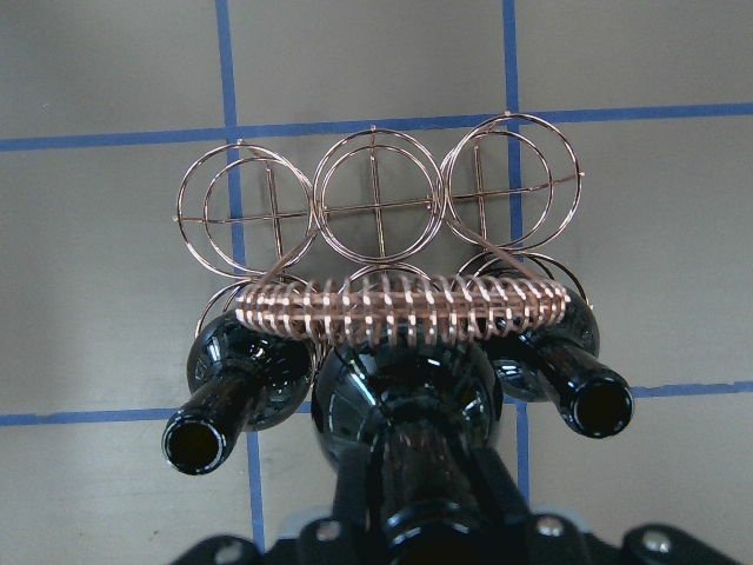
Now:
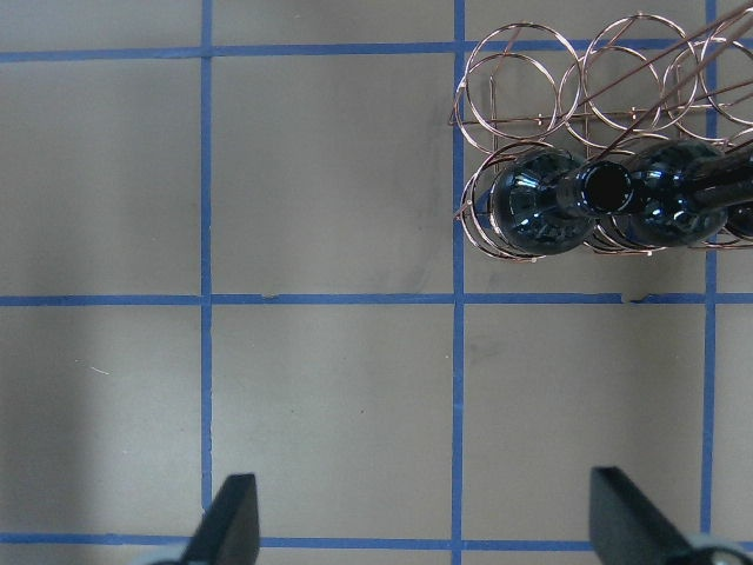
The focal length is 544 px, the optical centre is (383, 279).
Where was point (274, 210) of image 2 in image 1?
[40, 322]
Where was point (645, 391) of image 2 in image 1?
hidden
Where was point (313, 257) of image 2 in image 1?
[88, 372]
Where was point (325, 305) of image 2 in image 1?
[105, 423]
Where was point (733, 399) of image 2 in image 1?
[548, 501]
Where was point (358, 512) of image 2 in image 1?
out of view
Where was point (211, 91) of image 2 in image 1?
out of view
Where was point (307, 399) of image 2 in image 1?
[96, 521]
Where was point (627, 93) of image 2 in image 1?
[420, 179]
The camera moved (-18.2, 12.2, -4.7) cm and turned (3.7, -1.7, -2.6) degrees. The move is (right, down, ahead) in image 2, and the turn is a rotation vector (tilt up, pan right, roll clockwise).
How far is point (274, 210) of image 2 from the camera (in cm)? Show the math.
Match in image 1: (40, 322)
Lens distortion: small
Without the rotation = (40, 322) rotated by (-3.7, 1.7, 2.6) degrees = (58, 341)
Disparity in x = 58 - 274 = -216 px
Pixels from centre = 58 - 383 = -325 px
Depth = (focal length × move right - pixels from centre × move ahead) / disparity = (544 × (-18.2) - (-325) × (-4.7)) / (-216) = (-9900.8 - 1527.5) / (-216) = -11428.3 / (-216) = 52.9 cm
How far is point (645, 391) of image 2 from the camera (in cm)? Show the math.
Match in image 1: hidden, so can't triangulate
Estimated depth ≈ 51.9 cm
